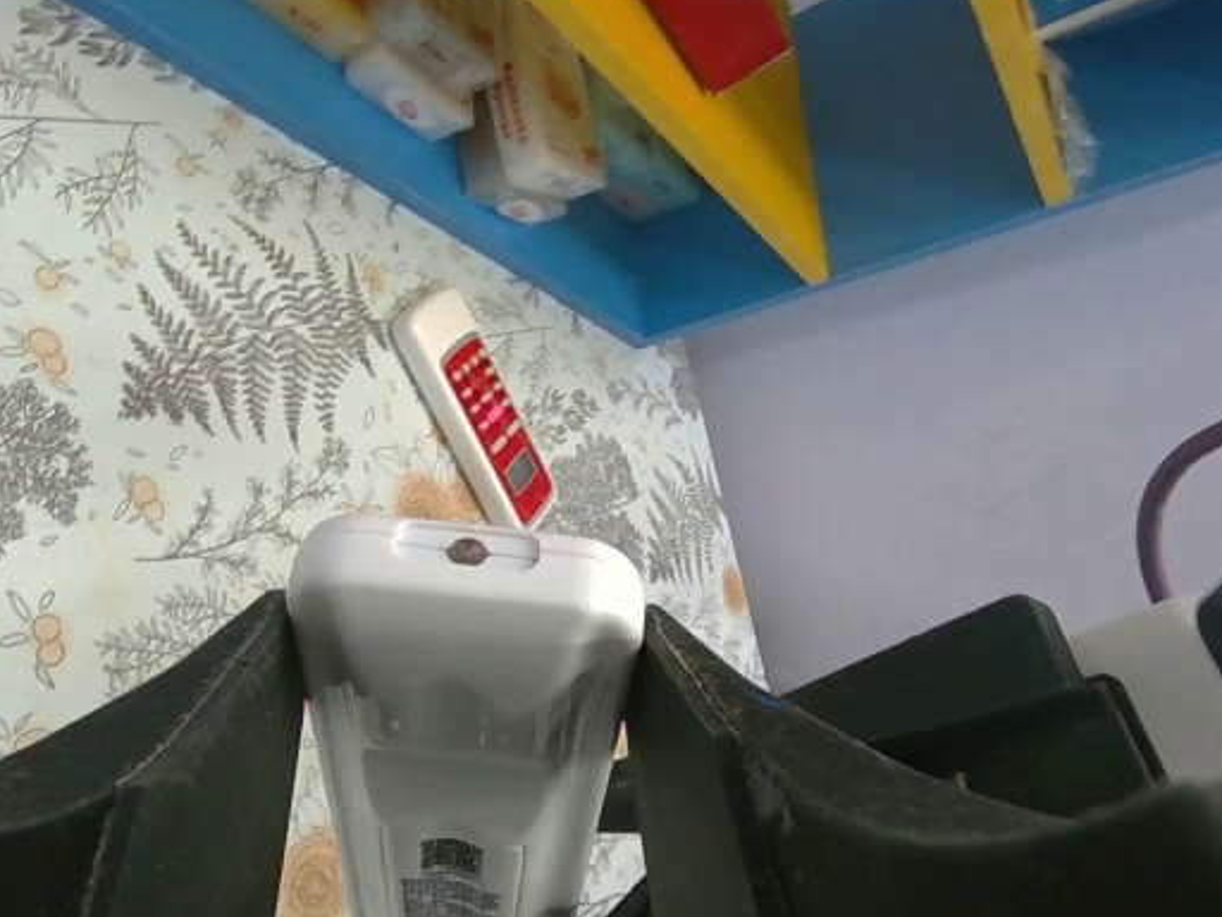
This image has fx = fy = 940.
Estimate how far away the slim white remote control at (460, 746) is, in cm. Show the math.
Real span ≈ 4.5 cm
Endpoints: (317, 731), (611, 763)
Span in the image = √((611 - 317)² + (763 - 731)²) = 296 px
Depth = focal length × real span / span in the image = 940 × 4.5 / 296 = 14.3 cm
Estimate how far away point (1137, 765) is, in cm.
17.5
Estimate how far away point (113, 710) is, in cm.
9.6
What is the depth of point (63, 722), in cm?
29.4
